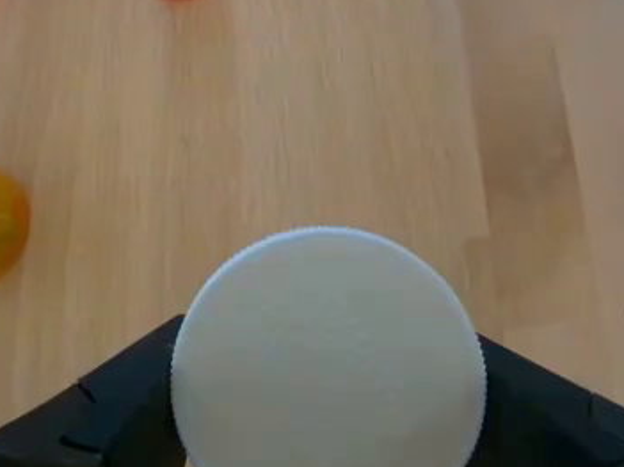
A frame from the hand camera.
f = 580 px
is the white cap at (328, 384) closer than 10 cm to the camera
Yes.
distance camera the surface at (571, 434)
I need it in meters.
0.065 m.
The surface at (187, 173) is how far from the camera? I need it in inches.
7.0 in.
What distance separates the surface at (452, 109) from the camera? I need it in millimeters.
326 mm.
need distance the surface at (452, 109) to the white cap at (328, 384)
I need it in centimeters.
26.7 cm.
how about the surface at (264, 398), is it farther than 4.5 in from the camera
No.
